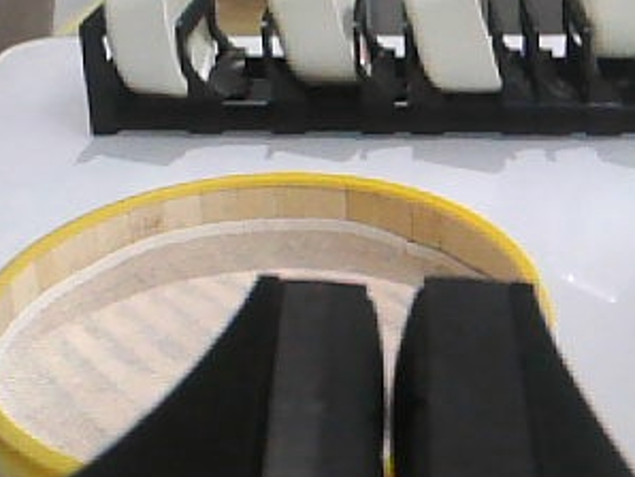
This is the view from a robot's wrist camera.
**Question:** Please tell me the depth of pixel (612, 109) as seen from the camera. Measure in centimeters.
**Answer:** about 68.1 cm

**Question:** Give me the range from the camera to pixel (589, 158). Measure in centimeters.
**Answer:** about 66.4 cm

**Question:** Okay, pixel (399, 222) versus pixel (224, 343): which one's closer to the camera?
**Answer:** pixel (224, 343)

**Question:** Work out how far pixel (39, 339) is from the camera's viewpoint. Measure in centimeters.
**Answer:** about 45.3 cm

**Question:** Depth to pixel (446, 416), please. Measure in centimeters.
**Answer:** about 9.1 cm

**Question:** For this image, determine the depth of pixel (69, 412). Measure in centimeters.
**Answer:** about 42.8 cm

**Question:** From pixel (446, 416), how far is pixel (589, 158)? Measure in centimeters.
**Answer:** about 59.9 cm

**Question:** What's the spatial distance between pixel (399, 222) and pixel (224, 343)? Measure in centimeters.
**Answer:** about 39.2 cm

